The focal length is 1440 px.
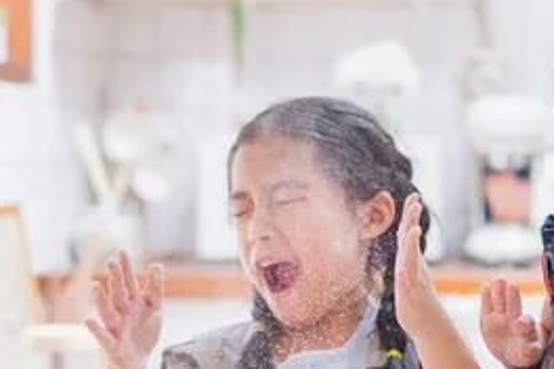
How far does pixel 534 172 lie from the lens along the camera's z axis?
222 cm

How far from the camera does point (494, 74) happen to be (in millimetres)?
2432

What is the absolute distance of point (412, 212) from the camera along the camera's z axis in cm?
90

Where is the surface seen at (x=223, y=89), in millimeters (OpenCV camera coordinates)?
(-96, -173, 2639)

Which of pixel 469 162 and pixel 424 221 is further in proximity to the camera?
pixel 469 162

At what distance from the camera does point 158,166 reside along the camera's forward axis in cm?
225

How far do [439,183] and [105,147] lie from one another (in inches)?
20.6

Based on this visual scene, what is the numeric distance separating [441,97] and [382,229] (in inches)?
64.6

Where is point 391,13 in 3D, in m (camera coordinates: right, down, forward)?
(0.20, -0.31, 2.58)

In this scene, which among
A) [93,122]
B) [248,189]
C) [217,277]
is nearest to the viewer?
[248,189]

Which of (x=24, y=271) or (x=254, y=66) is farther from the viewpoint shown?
(x=254, y=66)

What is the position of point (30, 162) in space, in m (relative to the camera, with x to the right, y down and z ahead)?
(-0.36, -0.03, 2.17)

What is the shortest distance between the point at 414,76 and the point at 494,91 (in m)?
0.24

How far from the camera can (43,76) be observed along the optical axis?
2.19 metres

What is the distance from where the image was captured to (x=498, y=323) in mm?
1031

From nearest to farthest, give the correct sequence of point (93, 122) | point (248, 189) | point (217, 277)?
1. point (248, 189)
2. point (217, 277)
3. point (93, 122)

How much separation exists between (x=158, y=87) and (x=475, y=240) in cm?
67

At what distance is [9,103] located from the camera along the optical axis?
2085 millimetres

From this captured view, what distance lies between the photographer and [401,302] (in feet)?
3.00

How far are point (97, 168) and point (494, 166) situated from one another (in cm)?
61

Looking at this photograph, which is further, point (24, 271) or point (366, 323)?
point (24, 271)

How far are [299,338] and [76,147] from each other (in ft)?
4.58

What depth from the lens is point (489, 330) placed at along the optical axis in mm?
1034
